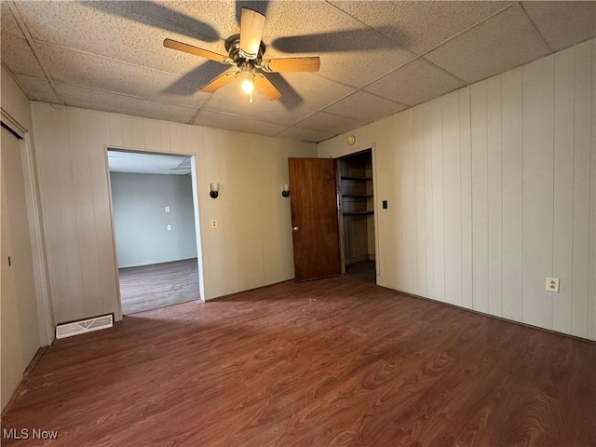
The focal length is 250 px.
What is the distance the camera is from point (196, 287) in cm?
425

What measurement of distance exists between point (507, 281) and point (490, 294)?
0.71 feet

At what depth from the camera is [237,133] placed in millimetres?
3689

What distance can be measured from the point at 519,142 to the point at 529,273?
47.2 inches

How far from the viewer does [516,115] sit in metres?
2.26

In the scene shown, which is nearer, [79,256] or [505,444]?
[505,444]

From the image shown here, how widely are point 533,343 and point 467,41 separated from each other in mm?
2443

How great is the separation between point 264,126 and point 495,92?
8.58ft

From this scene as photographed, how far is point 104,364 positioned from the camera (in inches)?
80.7

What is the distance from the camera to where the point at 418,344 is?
6.97ft

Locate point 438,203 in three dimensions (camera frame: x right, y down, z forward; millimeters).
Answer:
(1638, -234, 2904)

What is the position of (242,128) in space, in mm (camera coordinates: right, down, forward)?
(-800, -1365, 3588)

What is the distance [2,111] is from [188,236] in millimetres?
5266

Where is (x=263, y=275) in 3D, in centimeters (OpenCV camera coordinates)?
(-56, 82, 396)

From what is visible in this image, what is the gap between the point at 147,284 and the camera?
4516 millimetres

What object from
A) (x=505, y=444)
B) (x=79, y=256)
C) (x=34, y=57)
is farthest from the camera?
(x=79, y=256)

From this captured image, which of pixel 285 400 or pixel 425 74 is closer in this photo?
pixel 285 400

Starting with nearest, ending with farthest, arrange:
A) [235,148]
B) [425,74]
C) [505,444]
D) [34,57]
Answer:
1. [505,444]
2. [34,57]
3. [425,74]
4. [235,148]

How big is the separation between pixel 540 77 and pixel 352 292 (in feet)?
9.46

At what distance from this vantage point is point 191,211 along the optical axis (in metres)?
7.02

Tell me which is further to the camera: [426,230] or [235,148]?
[235,148]

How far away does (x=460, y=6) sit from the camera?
5.00 feet

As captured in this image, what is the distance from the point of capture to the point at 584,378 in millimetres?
1623
